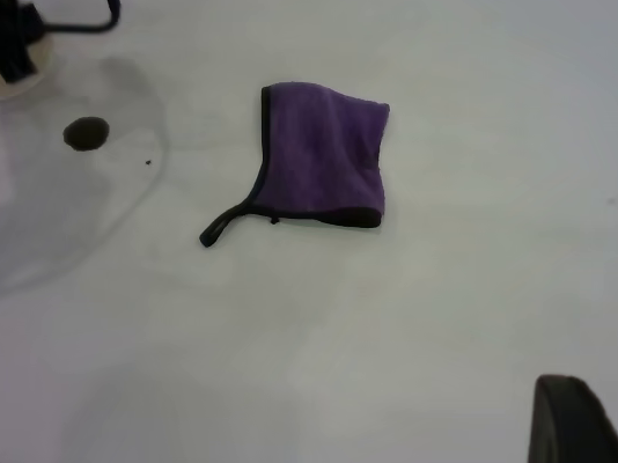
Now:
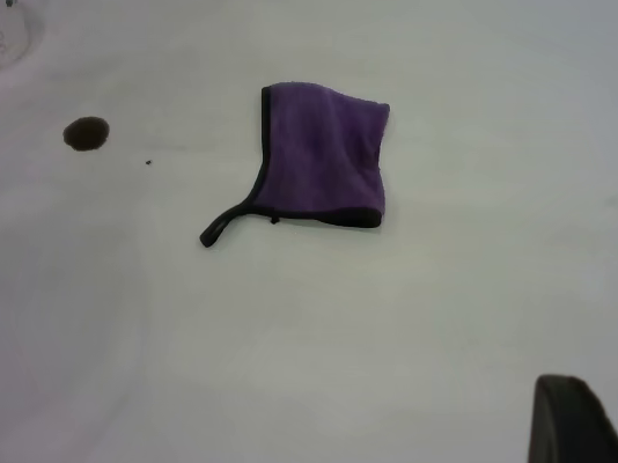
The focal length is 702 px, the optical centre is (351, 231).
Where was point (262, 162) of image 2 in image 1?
[261, 162]
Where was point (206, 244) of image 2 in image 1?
[206, 244]
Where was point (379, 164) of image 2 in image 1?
[378, 164]
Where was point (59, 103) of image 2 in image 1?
[59, 103]
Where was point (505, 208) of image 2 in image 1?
[505, 209]
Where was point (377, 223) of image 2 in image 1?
[377, 223]
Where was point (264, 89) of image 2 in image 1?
[264, 89]
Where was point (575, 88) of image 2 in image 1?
[575, 88]
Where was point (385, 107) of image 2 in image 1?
[385, 106]
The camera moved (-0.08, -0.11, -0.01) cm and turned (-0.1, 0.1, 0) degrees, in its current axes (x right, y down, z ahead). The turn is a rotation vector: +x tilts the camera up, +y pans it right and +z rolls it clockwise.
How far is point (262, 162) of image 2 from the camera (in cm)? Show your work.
In image 1: (261, 162)
Lens distortion: small
With the camera's turn undone = (261, 162) rotated by (0.1, -0.1, 0) degrees = (260, 161)
Shift in x = 260 − 262 = -2 px, too small to triangulate
Estimated depth ≈ 57.6 cm
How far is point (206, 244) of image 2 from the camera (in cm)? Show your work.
In image 1: (206, 244)
Lens distortion: small
With the camera's turn undone = (206, 244) rotated by (0.1, -0.1, 0) degrees = (205, 243)
Shift in x = 205 − 206 = -1 px, too small to triangulate
Estimated depth ≈ 52.8 cm
